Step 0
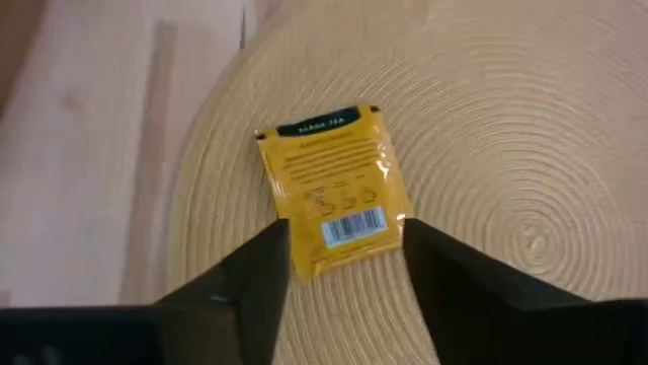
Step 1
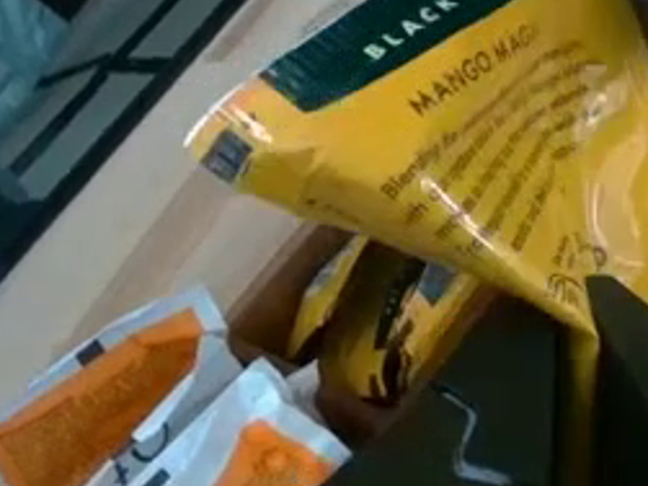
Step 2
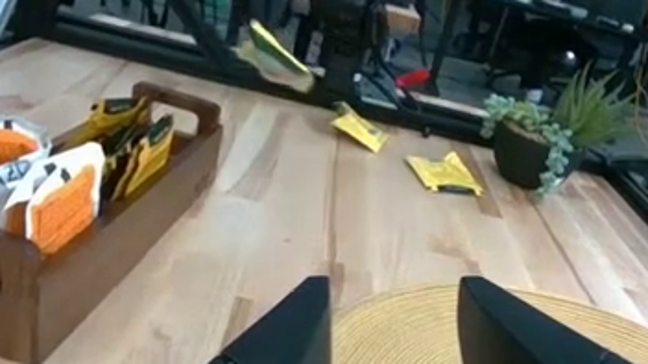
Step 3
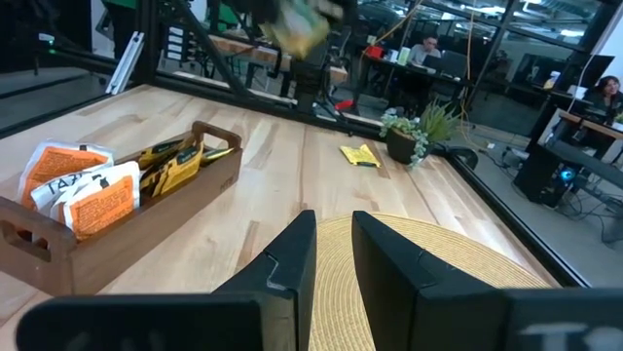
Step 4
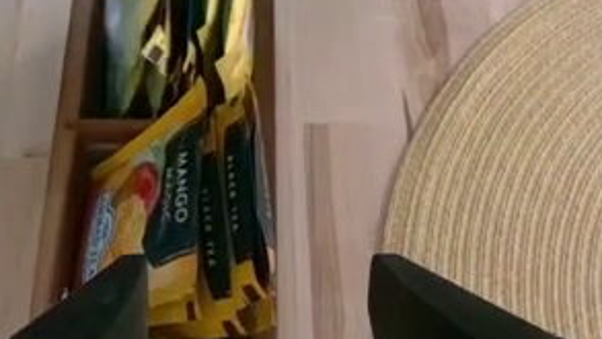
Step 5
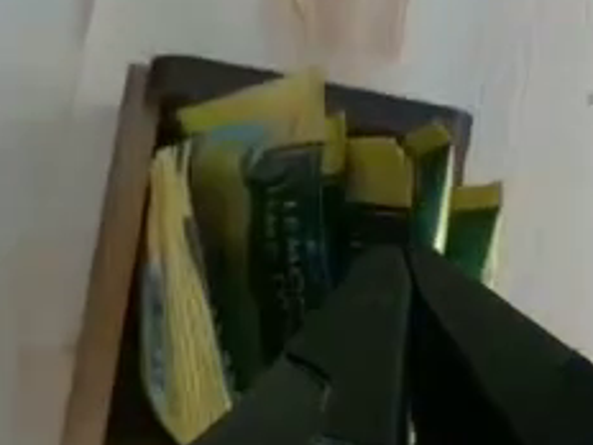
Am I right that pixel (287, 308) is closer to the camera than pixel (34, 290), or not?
yes
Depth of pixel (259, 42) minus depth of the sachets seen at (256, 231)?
8.9 cm
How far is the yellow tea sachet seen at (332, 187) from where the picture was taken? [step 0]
16.2 cm
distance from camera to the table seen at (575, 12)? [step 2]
382.0 cm
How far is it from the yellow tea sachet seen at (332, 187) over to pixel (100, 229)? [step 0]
11.0 cm
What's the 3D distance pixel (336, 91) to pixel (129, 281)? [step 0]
13.8 cm
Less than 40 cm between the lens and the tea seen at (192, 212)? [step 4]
yes
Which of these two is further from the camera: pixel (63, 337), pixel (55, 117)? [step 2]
pixel (55, 117)
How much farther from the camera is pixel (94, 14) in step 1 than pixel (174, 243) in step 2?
257.0 cm
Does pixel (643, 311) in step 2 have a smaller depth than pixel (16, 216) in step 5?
no
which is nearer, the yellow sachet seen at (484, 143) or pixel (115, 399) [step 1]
the yellow sachet seen at (484, 143)
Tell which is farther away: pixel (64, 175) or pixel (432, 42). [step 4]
pixel (432, 42)
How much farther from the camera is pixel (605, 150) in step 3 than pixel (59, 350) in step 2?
284.2 cm
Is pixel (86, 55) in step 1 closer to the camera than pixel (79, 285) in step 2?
no
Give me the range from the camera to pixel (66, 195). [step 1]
44.8 cm
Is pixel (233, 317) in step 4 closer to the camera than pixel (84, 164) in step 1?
yes
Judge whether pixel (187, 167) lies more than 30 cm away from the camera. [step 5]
no
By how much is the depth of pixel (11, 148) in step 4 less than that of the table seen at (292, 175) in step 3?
21.4 cm
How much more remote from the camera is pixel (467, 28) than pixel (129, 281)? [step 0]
4.8 cm
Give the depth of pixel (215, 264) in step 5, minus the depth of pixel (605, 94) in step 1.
4.2 cm
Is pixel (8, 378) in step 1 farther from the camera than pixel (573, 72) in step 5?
yes
